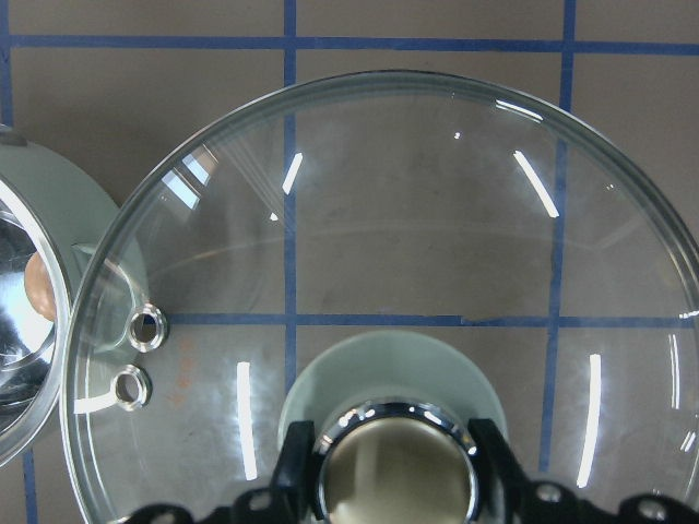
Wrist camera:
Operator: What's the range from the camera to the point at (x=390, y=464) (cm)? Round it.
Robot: 14 centimetres
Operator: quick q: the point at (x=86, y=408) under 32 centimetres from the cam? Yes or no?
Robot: yes
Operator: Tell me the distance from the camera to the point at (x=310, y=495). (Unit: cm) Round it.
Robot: 13 centimetres
